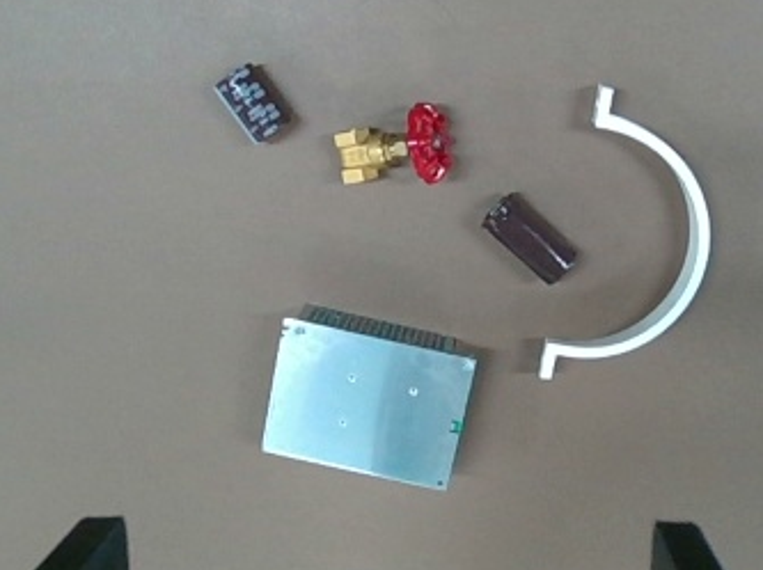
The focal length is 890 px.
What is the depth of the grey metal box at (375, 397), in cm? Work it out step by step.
True size ≈ 12.8 cm
Edge pixels: (275, 374), (463, 418)
Size in the image = √((463 - 275)² + (418 - 374)²) = 193 px
Depth = focal length · true size / size in the image = 890 · 12.8 / 193 = 59.0 cm
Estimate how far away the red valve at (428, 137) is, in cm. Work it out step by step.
True size ≈ 5.0 cm
Edge pixels: (428, 104), (428, 184)
Size in the image = 184 - 104 = 80 px
Depth = focal length · true size / size in the image = 890 · 5.0 / 80 = 55.6 cm
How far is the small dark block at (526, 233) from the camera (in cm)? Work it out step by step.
True size ≈ 6.3 cm
Edge pixels: (495, 204), (565, 271)
Size in the image = √((565 - 495)² + (271 - 204)²) = 97 px
Depth = focal length · true size / size in the image = 890 · 6.3 / 97 = 57.8 cm
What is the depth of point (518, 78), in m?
0.583
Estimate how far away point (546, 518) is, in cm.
64.4
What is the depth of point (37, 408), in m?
0.646
